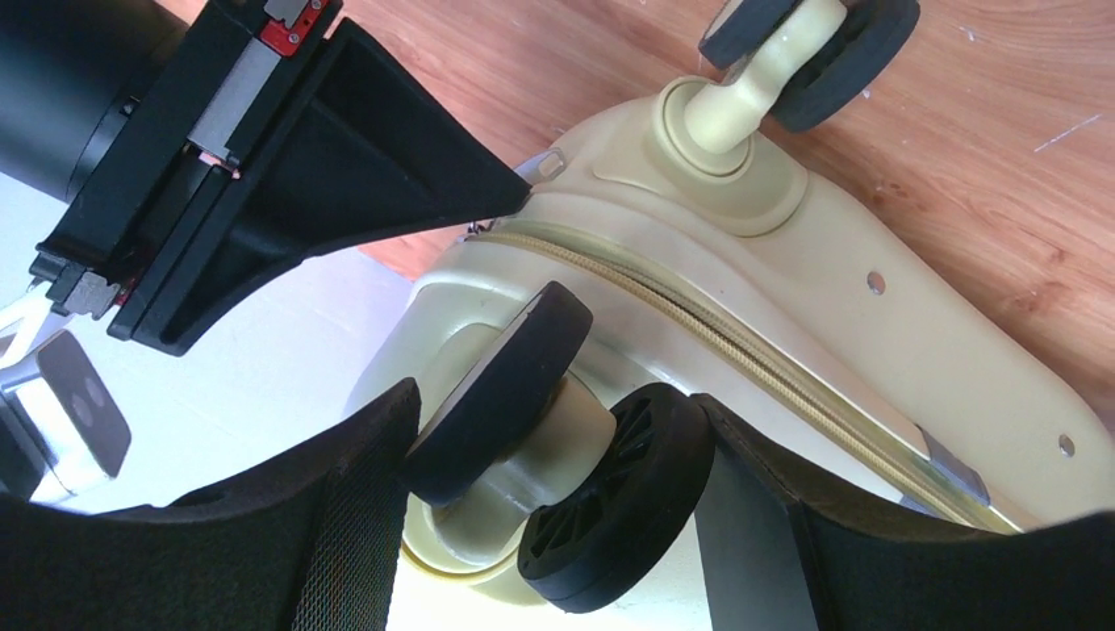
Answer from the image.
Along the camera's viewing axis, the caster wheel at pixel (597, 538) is 10.1 cm out.
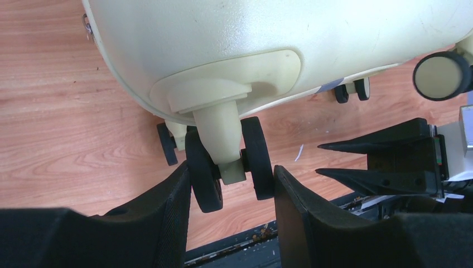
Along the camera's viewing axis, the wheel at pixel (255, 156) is 13.5 cm out.
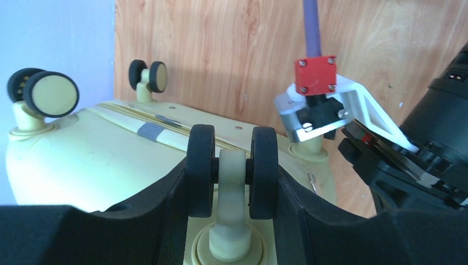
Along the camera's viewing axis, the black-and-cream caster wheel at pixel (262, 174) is 11.4 cm out.
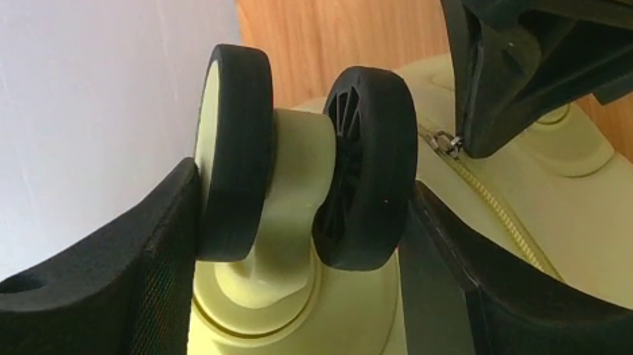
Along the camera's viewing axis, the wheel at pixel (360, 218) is 13.3 cm out.
